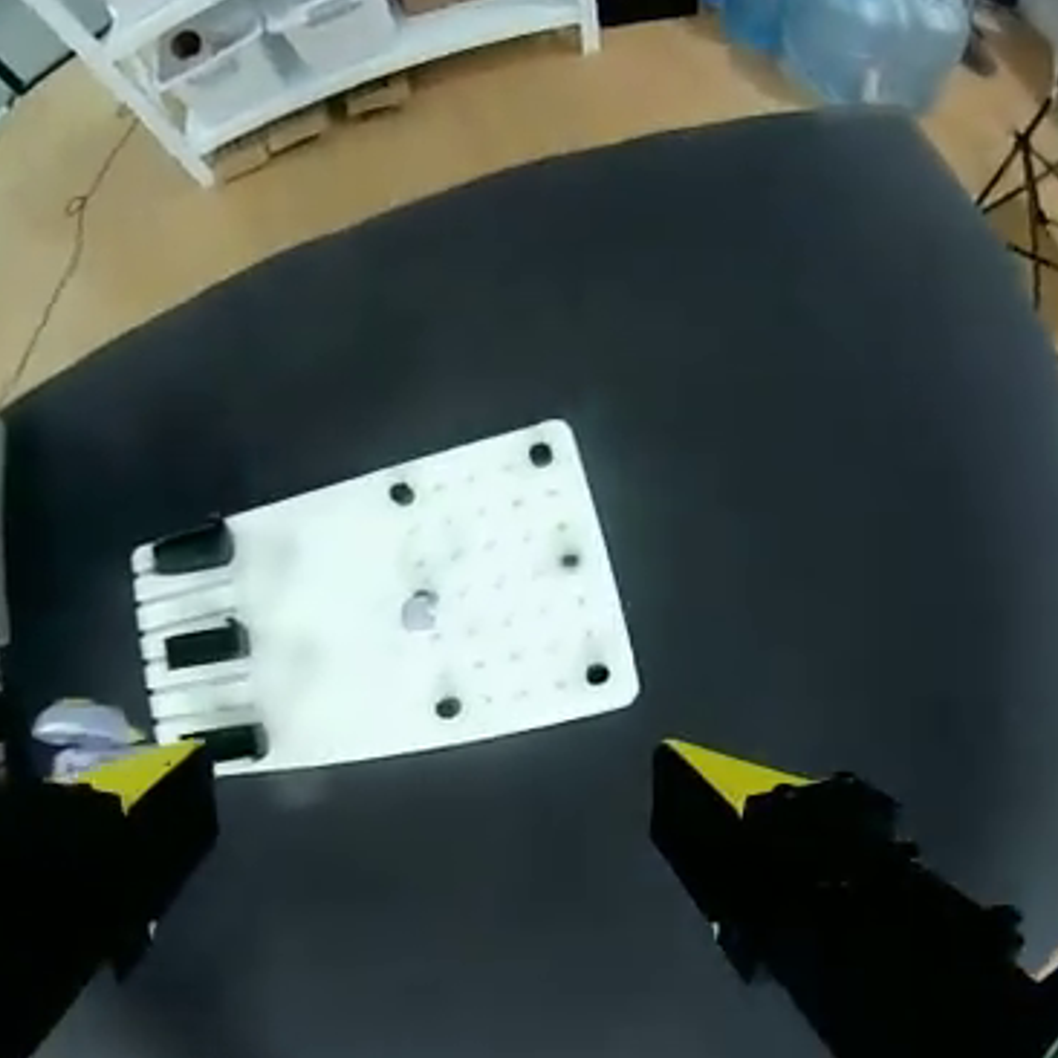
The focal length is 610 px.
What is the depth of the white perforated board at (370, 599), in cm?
34.7
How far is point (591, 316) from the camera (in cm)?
34.1
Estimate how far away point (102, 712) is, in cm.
20.1
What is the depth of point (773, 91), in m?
1.12
